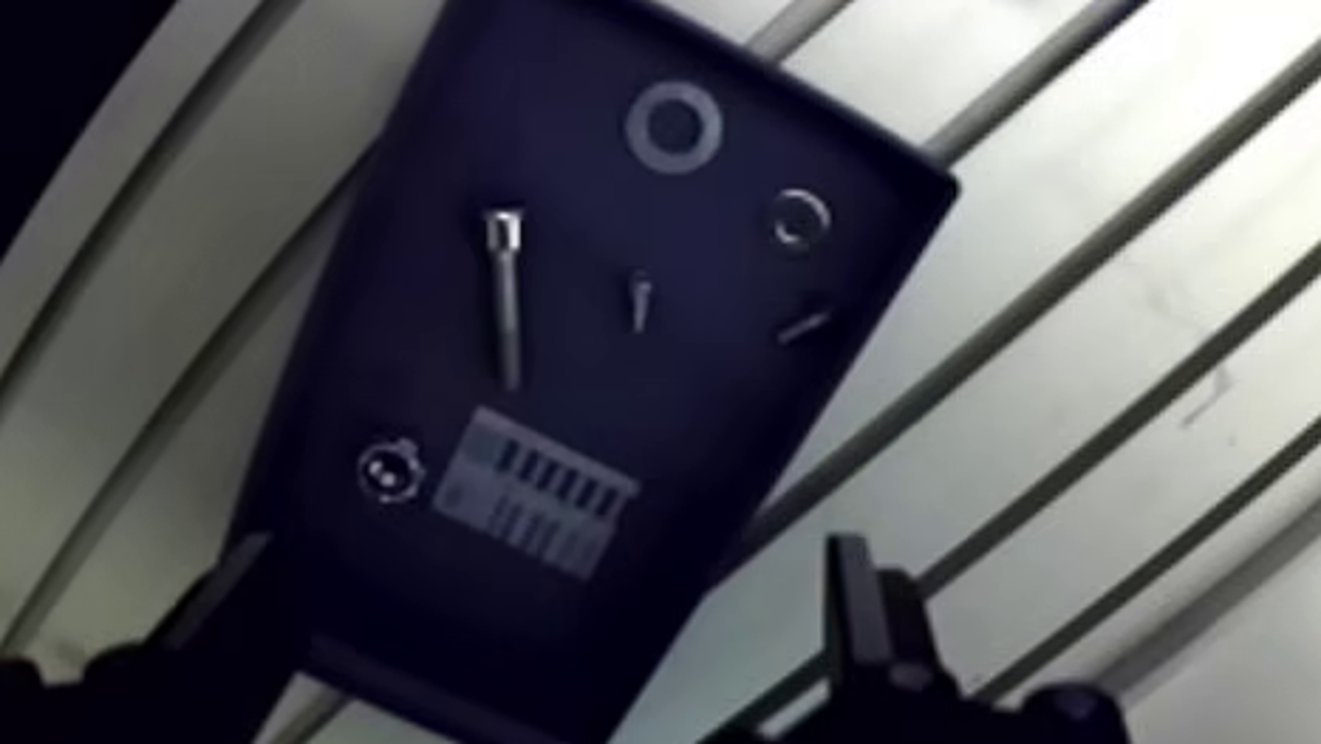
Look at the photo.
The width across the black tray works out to 13 centimeters.
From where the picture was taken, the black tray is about 30 centimeters away.
